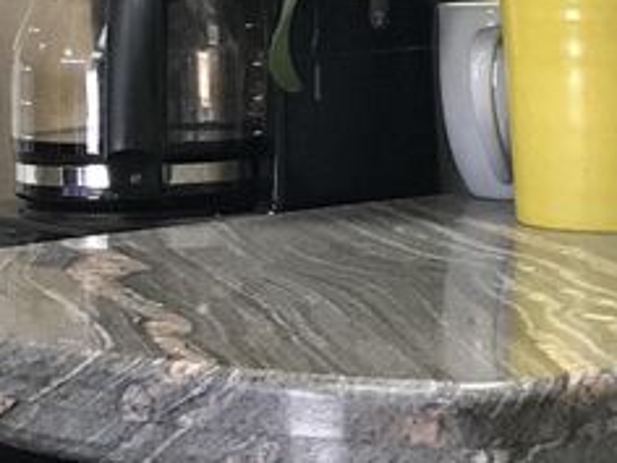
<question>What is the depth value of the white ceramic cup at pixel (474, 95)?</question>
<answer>~1.8 metres</answer>
